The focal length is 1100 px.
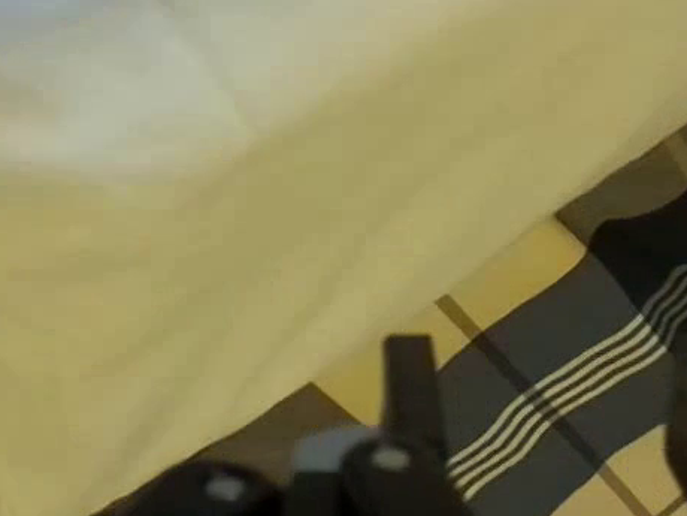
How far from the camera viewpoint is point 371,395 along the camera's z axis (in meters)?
0.589

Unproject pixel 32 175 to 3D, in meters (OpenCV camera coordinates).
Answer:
(-0.104, -0.027, 0.368)

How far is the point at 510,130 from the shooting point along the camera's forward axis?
460 millimetres

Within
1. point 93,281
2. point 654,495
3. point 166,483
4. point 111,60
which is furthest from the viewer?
point 654,495

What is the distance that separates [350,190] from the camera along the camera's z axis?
1.422 ft

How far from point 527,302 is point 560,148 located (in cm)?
14.8

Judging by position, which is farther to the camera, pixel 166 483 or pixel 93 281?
pixel 93 281

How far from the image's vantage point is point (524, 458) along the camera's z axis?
2.209ft

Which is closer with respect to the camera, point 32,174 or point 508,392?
point 32,174

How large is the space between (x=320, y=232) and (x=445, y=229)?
0.065m

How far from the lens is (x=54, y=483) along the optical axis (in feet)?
1.520

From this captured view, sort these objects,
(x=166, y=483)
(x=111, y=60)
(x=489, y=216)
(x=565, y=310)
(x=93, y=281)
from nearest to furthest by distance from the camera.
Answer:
(x=166, y=483), (x=111, y=60), (x=93, y=281), (x=489, y=216), (x=565, y=310)

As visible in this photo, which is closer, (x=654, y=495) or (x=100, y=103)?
(x=100, y=103)

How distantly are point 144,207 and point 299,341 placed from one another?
114 mm

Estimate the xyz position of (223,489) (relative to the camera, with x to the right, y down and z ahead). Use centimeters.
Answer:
(-1.3, 2.5, 11.7)

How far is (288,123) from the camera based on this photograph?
39.7 centimetres

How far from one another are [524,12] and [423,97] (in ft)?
0.163

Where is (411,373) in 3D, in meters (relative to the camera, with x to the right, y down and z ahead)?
(0.009, 0.016, 0.151)

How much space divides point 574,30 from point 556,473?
0.342 m

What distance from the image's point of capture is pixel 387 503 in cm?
11.7

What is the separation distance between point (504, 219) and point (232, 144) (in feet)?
0.499

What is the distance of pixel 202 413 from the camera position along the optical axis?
1.552 feet

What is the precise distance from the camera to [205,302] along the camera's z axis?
17.05 inches
